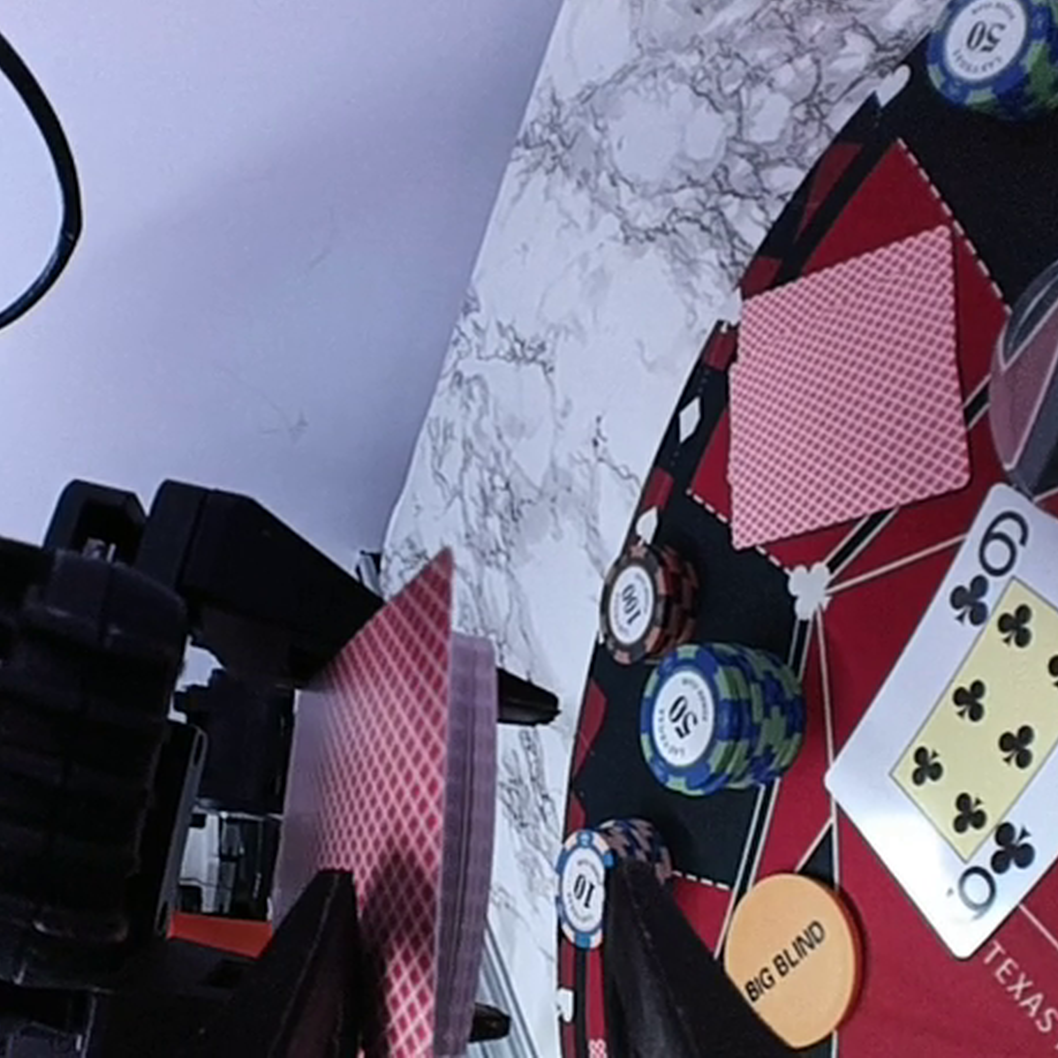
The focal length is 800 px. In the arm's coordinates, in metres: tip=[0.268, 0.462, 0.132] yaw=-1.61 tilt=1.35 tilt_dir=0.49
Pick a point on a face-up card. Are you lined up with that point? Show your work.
Face-up card: at (1038, 671)
Where the gripper would land if it went straight down: (982, 853)
Error right in the image ≈ 0.023 m
Error up in the image ≈ 0.033 m
Image right, in the arm's axes = (cos(yaw), sin(yaw)) = (cos(-1.61), sin(-1.61)) = (-0.039, -0.999)
Image up, in the arm's axes = (-sin(yaw), cos(yaw)) = (0.999, -0.039)
Move = error right · image right + error up · image up = 0.023 · (-0.039, -0.999) + 0.033 · (0.999, -0.039) = (0.032, -0.024) m
New position = tip + move = (0.268, 0.462) + (0.032, -0.024) = (0.300, 0.438) m
Distance to move = √(0.032² + (-0.024)²) = 0.040 m
Lined up (within 0.02 m)? 0.040 ≥ 0.02, so no
